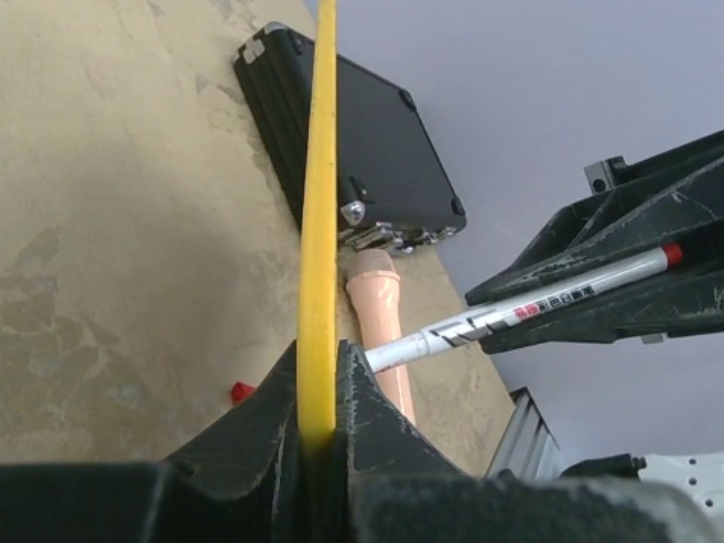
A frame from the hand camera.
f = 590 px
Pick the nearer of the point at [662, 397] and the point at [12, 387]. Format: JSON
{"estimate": "point at [12, 387]"}
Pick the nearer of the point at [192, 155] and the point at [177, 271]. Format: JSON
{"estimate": "point at [177, 271]"}
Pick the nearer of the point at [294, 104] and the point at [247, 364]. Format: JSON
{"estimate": "point at [247, 364]"}
